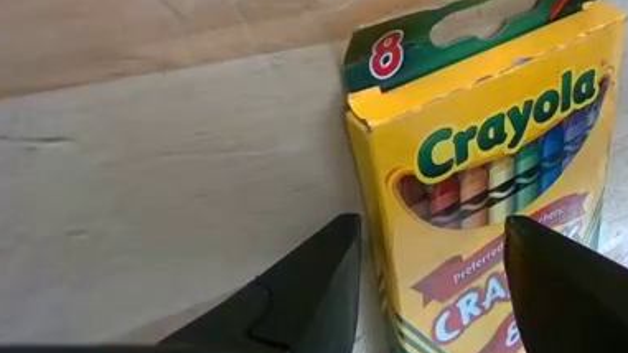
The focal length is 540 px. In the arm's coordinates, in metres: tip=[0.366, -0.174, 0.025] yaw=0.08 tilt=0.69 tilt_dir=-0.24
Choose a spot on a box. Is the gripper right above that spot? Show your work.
Box: pixel (493, 170)
Spot straight below the gripper: (430, 232)
Offset right in the image ≈ 0.017 m
Offset up in the image ≈ 0.009 m
Image right, in the arm's axes = (cos(yaw), sin(yaw)) = (cos(0.08), sin(0.08)) = (0.997, 0.080)
Image up, in the arm's axes = (-sin(yaw), cos(yaw)) = (-0.080, 0.997)
Move = offset right · image right + offset up · image up = 0.017 · (0.997, 0.080) + 0.009 · (-0.080, 0.997) = (0.016, 0.010) m
New position = tip + move = (0.366, -0.174) + (0.016, 0.010) = (0.382, -0.164) m
Length of the move = √(0.016² + 0.010²) = 0.019 m
Lined up (within 0.02 m)? 0.019 < 0.02, so yes
